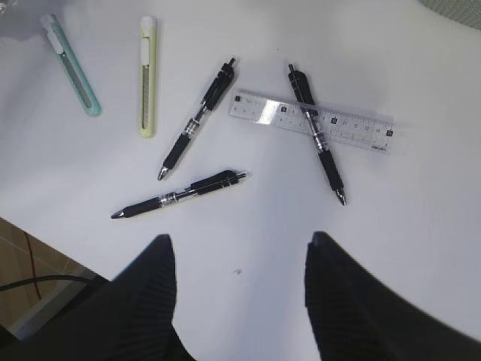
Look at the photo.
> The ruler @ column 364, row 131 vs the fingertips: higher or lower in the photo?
higher
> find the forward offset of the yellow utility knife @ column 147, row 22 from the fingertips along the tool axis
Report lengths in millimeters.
324
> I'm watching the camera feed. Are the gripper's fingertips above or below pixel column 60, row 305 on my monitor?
above
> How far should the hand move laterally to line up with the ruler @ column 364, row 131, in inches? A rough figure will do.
right: 5
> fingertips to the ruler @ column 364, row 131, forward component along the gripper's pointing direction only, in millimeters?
234
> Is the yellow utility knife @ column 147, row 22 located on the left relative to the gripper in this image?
yes
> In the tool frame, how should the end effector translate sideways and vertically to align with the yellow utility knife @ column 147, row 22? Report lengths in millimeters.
left: 90 / up: 48
